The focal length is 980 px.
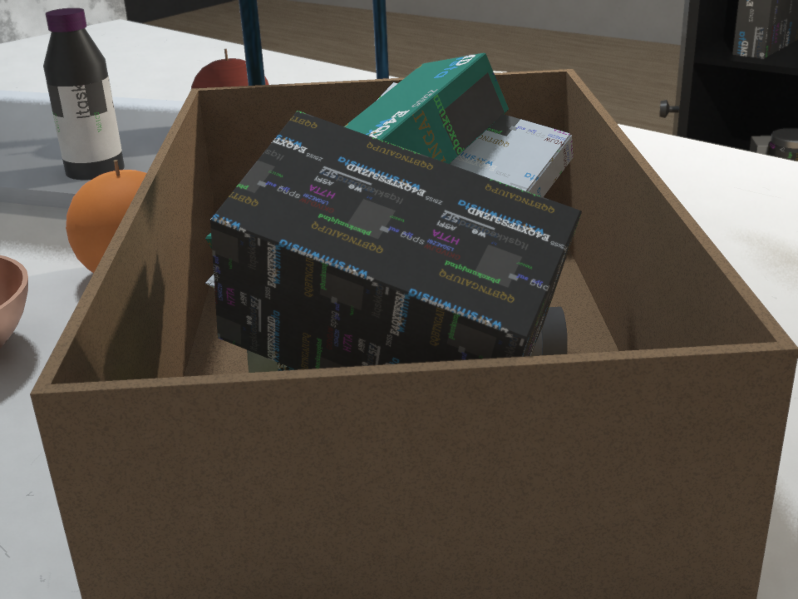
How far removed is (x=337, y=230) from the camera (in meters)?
0.36

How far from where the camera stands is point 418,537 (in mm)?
364

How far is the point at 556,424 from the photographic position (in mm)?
343

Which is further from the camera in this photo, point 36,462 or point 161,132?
point 161,132

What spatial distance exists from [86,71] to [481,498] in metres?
0.57

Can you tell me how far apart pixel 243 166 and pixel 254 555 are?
1.237ft

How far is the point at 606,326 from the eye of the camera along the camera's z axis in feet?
1.93

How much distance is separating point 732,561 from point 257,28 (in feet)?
1.55

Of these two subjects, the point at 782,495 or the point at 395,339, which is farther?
the point at 782,495

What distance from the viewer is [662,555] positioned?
37.3 centimetres

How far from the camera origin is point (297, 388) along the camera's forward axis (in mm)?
331

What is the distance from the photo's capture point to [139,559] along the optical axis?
36.2 cm

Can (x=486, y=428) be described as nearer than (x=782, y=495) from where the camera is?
Yes

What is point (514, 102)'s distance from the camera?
26.54 inches

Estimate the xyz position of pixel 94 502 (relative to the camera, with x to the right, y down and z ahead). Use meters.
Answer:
(-0.109, 0.072, 0.349)

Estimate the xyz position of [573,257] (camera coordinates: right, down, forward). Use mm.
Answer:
(120, -29, 677)

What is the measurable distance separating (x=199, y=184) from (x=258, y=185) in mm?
285
